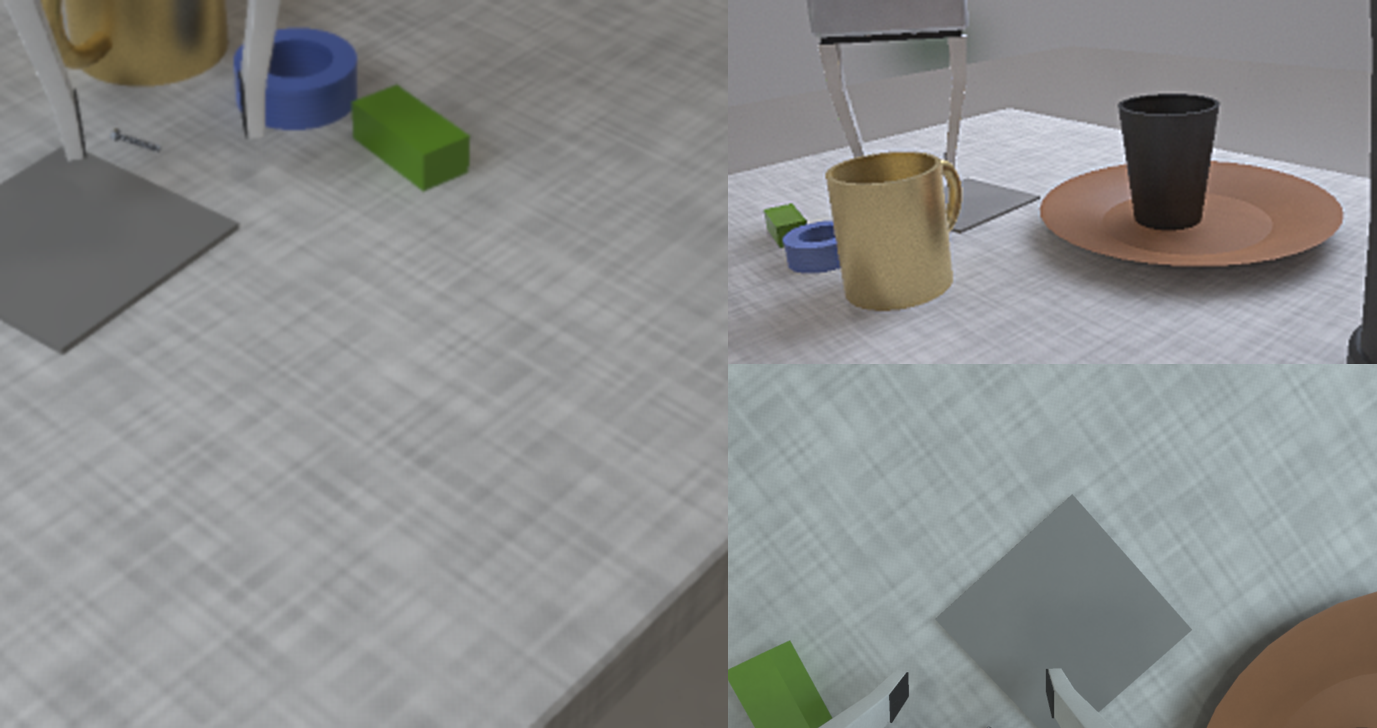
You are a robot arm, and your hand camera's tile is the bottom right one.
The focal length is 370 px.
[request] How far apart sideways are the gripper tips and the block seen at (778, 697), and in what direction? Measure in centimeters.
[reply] Approximately 9.4 cm left.
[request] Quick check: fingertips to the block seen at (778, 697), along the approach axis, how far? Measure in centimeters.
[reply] I'd say 1.2 cm.
